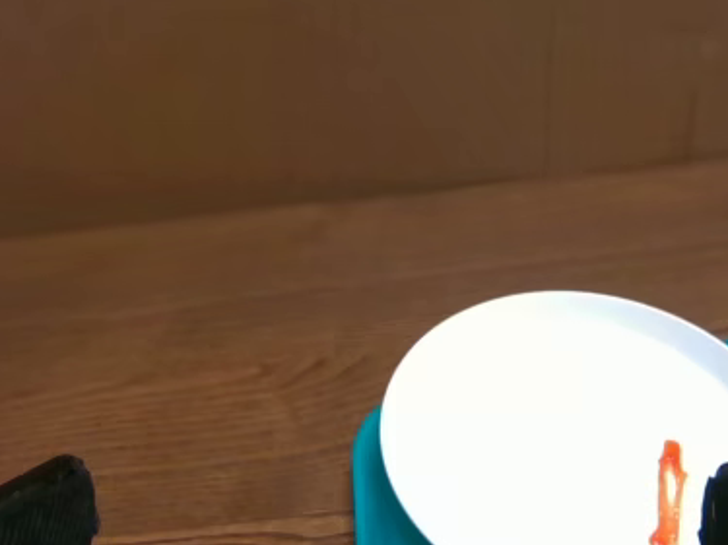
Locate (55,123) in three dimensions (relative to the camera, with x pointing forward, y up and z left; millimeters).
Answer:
(587, 136, 280)

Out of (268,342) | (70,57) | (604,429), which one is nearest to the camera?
(604,429)

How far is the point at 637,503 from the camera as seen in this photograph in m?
0.273

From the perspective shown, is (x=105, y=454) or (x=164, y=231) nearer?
(x=105, y=454)

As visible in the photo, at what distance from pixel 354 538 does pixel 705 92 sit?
1.696 feet

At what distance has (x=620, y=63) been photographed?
552mm

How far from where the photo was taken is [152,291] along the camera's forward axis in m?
0.509

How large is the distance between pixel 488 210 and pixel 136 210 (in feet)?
1.128

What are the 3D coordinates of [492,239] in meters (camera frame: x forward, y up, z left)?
(0.513, 0.027, -0.105)

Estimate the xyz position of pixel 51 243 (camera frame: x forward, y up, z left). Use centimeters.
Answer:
(61.1, 2.8, 29.5)

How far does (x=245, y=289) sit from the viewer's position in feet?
1.617

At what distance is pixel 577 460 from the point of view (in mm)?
297

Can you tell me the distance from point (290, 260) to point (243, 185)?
0.135m

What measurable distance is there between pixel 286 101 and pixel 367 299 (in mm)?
221

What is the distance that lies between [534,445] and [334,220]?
325 mm

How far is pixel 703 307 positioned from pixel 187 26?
45.9cm

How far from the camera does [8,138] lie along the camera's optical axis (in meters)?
0.597

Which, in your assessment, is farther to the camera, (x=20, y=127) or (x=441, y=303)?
(x=20, y=127)

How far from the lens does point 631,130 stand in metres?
0.588

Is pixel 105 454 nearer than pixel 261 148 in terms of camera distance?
Yes

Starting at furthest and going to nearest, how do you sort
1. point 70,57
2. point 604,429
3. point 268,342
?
point 70,57, point 268,342, point 604,429

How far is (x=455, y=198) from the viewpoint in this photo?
58.9 centimetres

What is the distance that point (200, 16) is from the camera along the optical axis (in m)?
0.533
